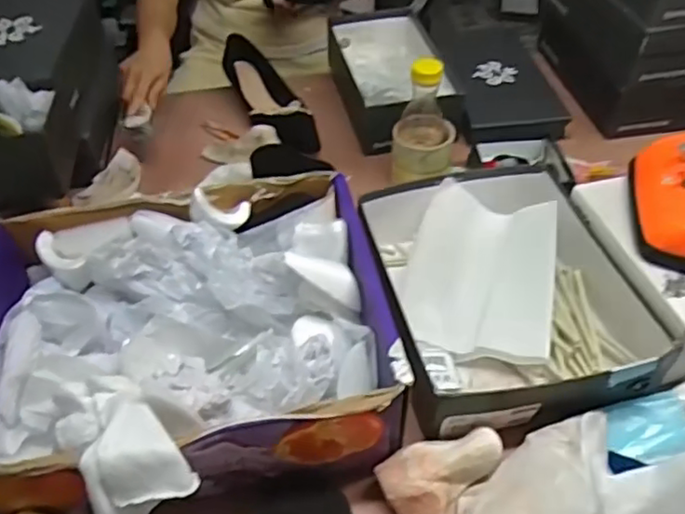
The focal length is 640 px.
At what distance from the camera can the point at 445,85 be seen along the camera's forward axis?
1009mm

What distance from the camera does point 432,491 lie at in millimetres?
616

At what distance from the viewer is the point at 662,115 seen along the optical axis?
3.298 feet

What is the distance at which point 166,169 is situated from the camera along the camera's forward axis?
42.84 inches

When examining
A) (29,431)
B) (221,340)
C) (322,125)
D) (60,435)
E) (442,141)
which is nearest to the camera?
(60,435)

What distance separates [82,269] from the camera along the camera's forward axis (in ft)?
2.329

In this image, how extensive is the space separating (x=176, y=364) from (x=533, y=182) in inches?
19.64

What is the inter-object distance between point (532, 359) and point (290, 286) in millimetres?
272

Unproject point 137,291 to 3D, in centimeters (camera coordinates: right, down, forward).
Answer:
(-22.1, 3.8, 68.4)

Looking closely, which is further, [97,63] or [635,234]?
[97,63]

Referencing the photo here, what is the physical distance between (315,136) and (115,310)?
1.540 ft

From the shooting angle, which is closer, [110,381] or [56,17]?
[110,381]

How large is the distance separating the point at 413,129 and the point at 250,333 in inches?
15.81

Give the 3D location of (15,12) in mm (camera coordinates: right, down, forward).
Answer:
(-495, -370, 953)

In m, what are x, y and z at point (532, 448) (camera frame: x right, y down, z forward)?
(0.181, 0.182, 0.620)

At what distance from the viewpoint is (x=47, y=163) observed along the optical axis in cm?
77.6

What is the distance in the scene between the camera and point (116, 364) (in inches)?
25.34

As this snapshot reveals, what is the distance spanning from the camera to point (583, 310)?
760 millimetres

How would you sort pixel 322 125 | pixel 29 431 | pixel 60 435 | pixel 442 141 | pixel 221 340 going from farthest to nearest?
pixel 322 125, pixel 442 141, pixel 221 340, pixel 29 431, pixel 60 435

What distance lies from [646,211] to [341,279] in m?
0.344

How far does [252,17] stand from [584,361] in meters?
0.957

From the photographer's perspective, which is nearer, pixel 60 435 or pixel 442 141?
pixel 60 435

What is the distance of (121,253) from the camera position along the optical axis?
0.649 metres
